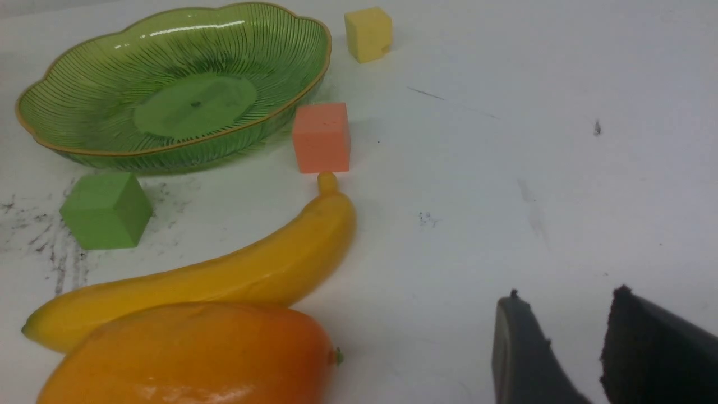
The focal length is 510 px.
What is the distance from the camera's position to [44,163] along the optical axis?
1.320 ft

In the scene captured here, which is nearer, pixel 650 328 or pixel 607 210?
pixel 650 328

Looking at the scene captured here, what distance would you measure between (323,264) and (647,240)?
188mm

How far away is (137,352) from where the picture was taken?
0.650 feet

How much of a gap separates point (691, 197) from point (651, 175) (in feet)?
0.091

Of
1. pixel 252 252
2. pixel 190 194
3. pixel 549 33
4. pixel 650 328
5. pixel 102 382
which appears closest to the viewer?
pixel 650 328

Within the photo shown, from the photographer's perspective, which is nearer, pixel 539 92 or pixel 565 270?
pixel 565 270

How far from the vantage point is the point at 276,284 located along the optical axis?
257mm

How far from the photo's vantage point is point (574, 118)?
1.291ft

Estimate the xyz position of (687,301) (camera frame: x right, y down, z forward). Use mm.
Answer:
(165, 47, 266)

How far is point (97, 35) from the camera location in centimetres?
59.1

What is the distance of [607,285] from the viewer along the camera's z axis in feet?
0.905

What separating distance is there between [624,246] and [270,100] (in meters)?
0.296

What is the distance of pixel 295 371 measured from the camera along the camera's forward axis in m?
0.197

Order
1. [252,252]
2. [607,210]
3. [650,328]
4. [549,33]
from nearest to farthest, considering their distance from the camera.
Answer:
[650,328] < [252,252] < [607,210] < [549,33]

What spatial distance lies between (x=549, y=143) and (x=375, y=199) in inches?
5.44

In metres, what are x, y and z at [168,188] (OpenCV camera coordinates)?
(-0.144, -0.016, 0.364)

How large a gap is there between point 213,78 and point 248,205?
0.624 ft

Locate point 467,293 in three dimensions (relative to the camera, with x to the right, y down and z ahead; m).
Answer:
(0.053, 0.045, 0.278)

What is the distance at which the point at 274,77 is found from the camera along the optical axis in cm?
46.7

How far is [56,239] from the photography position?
0.334 m

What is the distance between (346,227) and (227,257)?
0.066 metres

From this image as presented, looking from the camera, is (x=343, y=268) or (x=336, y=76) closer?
(x=343, y=268)
